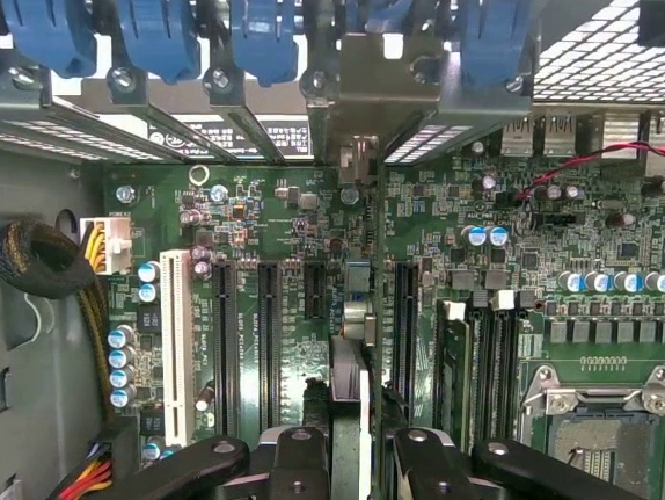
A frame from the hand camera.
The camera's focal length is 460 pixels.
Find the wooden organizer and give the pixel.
Not found.
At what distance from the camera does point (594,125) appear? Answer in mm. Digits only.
182
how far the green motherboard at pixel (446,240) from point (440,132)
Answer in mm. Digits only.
92
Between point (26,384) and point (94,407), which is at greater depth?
point (94,407)
